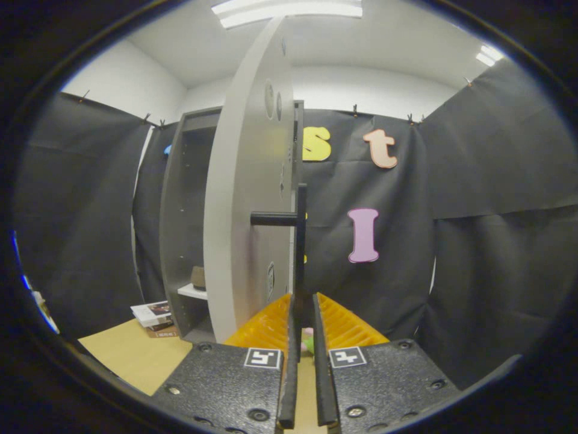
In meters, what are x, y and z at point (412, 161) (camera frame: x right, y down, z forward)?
(0.729, -0.389, 0.974)

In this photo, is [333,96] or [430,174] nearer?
[430,174]

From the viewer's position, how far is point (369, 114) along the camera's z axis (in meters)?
1.04

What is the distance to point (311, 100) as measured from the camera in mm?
1492

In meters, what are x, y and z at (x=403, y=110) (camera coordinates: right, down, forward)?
(1.026, -1.148, 1.325)

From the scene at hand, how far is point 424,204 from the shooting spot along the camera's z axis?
93.9cm

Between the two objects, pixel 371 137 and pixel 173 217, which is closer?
pixel 173 217

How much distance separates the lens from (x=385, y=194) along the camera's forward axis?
0.98 meters

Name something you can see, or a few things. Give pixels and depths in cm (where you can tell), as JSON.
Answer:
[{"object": "grey shoe cabinet", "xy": [182, 199], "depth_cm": 56.3}, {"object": "white shelf", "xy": [192, 292], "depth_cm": 50.0}, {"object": "black vertical bar handle", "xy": [301, 229]}, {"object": "tan floor", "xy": [139, 355]}]

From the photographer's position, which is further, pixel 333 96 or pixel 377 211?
pixel 333 96

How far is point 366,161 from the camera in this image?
3.335 ft

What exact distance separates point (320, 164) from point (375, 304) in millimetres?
974

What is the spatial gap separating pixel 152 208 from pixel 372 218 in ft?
4.21

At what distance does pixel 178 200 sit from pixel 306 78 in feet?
6.34

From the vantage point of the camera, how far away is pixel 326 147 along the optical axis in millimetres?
1057

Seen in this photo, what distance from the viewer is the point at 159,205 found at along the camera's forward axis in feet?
3.28

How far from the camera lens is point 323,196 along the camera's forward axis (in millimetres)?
1048

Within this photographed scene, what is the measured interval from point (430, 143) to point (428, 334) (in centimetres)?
132.7
